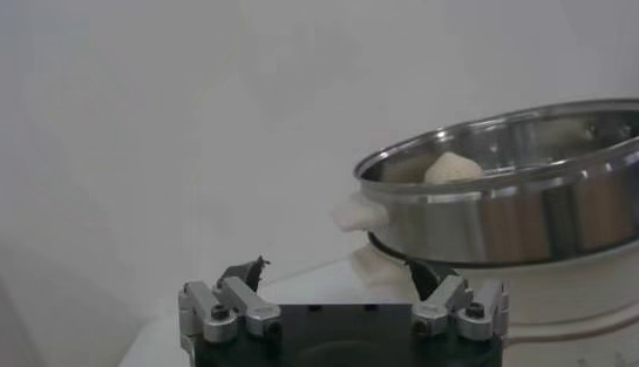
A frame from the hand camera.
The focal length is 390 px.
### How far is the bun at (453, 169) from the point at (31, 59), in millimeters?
654 millimeters

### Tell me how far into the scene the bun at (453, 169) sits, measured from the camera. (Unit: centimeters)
45.4 centimeters

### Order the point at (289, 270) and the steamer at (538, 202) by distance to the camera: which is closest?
the steamer at (538, 202)

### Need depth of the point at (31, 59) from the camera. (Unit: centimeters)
59.5 centimeters

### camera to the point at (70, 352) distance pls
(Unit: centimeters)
69.6 centimeters

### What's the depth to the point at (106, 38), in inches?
23.9 inches

